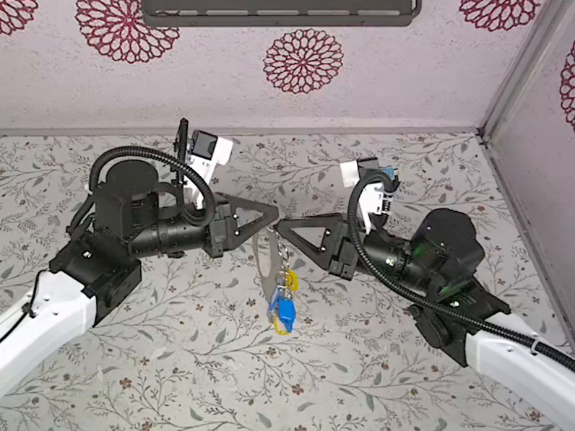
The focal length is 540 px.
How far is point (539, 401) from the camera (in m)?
0.52
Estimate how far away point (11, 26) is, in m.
1.07
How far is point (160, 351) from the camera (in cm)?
91.1
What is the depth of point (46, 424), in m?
0.83
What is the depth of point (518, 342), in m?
0.54
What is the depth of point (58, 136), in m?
1.23
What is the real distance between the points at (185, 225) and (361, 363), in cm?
46.3
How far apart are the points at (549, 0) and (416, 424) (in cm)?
81.4
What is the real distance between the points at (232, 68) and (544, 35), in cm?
61.9
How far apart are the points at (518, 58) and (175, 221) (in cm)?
89.2
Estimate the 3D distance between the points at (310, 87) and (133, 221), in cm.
73.8
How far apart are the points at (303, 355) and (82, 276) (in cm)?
49.4
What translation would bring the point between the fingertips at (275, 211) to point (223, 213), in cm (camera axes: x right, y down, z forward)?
-6.8, -0.2, -6.7
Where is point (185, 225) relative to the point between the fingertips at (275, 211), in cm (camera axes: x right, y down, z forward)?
-11.2, 1.3, -5.5
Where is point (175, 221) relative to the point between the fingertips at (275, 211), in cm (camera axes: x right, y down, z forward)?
-12.4, 0.8, -5.6
